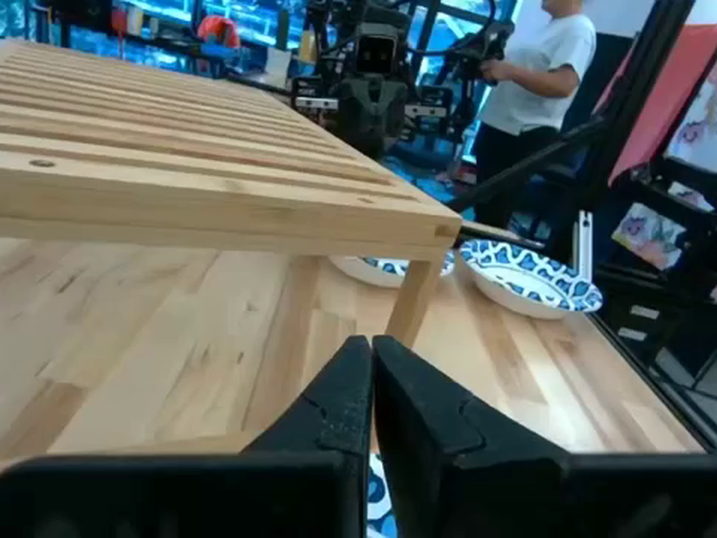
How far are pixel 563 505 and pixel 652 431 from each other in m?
0.496

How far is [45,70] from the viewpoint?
34.0 centimetres

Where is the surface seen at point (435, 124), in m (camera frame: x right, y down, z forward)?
(0.090, -0.171, 0.582)

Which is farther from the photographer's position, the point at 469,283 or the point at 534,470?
the point at 469,283

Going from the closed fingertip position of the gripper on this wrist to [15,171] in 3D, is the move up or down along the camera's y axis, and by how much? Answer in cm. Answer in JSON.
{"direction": "up", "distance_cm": 5.4}

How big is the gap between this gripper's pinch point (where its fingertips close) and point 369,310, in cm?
39.3

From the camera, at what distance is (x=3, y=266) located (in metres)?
0.385

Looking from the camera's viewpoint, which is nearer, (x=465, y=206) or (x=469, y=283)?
(x=469, y=283)

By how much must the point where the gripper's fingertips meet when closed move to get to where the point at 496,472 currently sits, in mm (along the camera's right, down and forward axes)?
(11, 0, -62)

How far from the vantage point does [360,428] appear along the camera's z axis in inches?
2.54

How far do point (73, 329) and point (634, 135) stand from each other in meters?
0.820

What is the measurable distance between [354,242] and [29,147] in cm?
14.4

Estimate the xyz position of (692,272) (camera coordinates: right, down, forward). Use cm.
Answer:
(55.9, 0.7, 84.5)

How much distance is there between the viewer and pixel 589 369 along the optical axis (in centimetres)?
52.2

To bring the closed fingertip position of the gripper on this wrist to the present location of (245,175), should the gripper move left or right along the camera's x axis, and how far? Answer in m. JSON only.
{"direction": "left", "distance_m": 0.056}

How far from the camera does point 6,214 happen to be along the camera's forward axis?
16.1cm

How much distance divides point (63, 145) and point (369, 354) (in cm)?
17.6

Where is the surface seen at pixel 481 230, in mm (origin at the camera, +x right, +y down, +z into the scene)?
(212, -66, 857)

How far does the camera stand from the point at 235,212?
0.659 ft

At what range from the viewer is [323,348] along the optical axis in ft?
1.356

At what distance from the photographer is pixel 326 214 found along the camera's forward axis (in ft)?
0.727

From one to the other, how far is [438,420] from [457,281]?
596mm

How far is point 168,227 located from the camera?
19.1 cm

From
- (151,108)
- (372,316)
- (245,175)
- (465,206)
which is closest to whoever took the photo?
(245,175)

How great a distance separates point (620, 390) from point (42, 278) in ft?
1.810

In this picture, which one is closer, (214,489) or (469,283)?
(214,489)

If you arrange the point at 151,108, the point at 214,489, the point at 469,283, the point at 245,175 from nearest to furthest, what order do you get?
the point at 214,489
the point at 245,175
the point at 151,108
the point at 469,283
